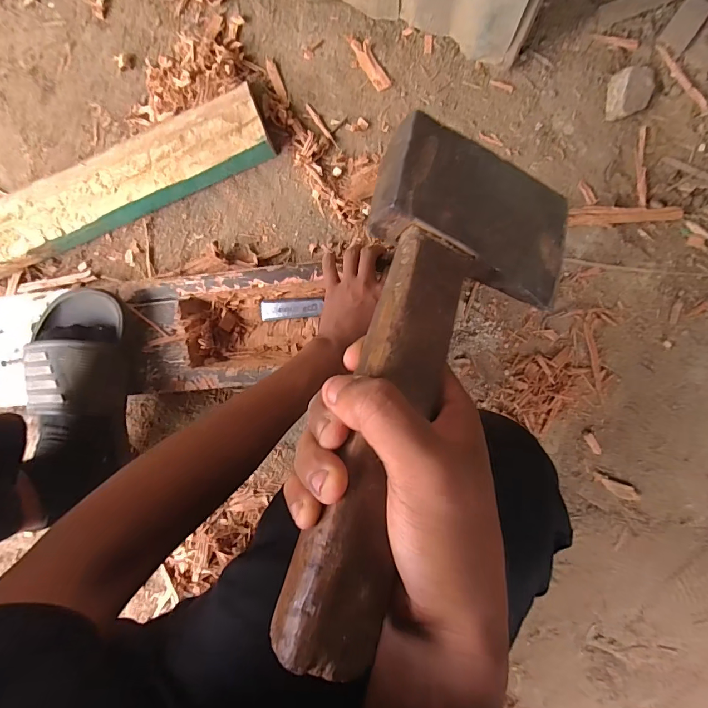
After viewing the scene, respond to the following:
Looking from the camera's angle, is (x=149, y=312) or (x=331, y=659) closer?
(x=331, y=659)

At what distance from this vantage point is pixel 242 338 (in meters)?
0.529

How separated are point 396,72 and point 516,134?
166 mm

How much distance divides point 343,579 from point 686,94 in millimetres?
637

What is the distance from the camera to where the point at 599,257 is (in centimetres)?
49.2

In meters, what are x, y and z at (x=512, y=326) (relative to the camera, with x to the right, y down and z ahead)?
(0.197, -0.034, 0.508)

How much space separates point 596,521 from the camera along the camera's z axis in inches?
20.37

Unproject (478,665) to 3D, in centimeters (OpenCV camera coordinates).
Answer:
(4.5, 11.1, 14.6)

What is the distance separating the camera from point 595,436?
0.508 meters

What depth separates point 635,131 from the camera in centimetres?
49.0

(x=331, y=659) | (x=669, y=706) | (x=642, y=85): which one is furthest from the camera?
(x=669, y=706)

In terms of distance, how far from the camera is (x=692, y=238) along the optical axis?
0.493 meters

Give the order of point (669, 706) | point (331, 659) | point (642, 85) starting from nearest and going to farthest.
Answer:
point (331, 659) → point (642, 85) → point (669, 706)

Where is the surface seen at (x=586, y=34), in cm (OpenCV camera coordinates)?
(27.4, -37.6, 48.0)

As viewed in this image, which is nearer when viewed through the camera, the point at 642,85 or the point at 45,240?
the point at 642,85

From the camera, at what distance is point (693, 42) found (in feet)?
1.542

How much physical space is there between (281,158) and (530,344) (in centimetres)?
39.6

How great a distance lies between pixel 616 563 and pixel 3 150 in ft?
3.295

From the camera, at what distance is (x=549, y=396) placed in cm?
50.4

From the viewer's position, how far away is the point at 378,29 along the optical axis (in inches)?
19.91

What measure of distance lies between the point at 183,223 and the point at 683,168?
632 mm

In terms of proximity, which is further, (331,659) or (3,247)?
(3,247)

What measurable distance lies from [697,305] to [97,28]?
2.776ft
